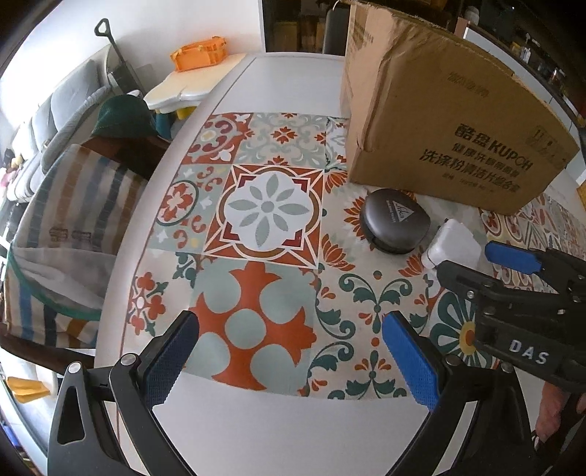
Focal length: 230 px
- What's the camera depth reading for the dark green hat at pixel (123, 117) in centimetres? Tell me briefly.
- Depth: 19.5 cm.
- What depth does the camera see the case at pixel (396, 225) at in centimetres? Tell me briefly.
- 14.5 cm or so.
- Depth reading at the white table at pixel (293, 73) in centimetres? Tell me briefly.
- Maybe 30.0 cm.
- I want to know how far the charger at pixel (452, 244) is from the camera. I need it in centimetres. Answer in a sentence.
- The charger at pixel (452, 244) sits about 13.6 cm away.
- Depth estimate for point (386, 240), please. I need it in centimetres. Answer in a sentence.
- It's roughly 14.6 cm from the lens.
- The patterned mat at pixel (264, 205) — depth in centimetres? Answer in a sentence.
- Its depth is about 18.4 cm.
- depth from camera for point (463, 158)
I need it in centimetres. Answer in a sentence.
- I'd estimate 13.0 cm.
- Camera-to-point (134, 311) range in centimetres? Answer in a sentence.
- I'd estimate 14.6 cm.
